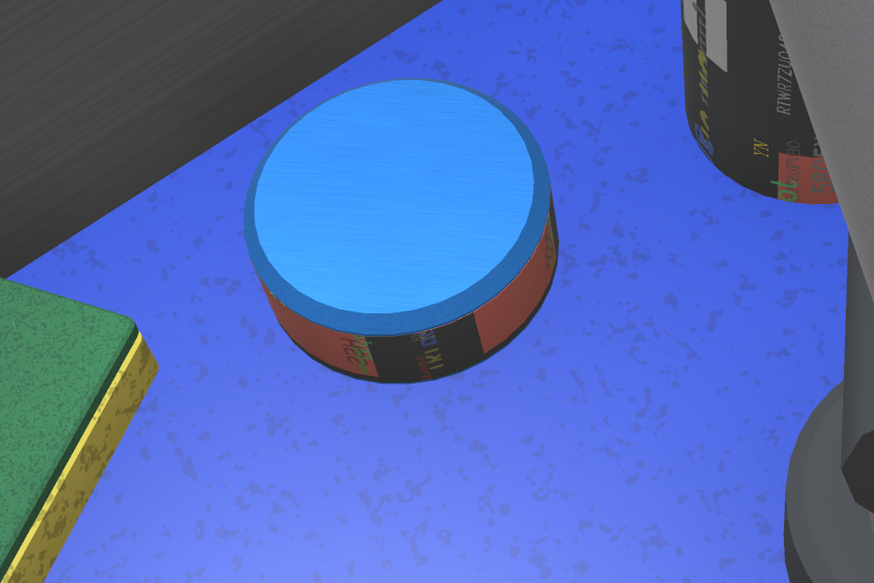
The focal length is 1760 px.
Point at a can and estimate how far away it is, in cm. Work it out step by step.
Pixel: (403, 230)
Edge pixels: (250, 255), (554, 207)
Apparent size = sqrt((554 - 250)^2 + (255 - 207)^2) = 308 px
Real size: about 8.3 cm
Depth = focal length * real size / apparent size = 1760 * 8.3 / 308 = 47.4 cm
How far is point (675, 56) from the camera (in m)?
0.533
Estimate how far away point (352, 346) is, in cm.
46.9
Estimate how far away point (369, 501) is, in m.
0.470
